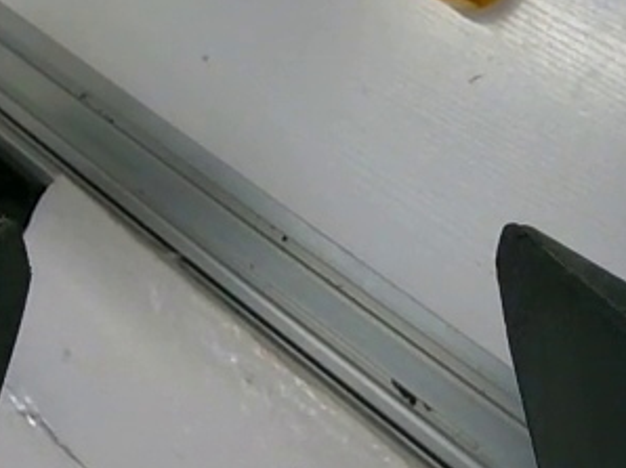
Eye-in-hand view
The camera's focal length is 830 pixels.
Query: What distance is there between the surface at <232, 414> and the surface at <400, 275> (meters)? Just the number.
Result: 0.126
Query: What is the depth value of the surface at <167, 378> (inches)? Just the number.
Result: 19.1
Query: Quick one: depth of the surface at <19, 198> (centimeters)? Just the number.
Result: 53.7
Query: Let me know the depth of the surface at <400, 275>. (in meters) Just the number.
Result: 0.418
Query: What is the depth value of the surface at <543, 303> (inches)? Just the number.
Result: 4.9
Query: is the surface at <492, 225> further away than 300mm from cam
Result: Yes
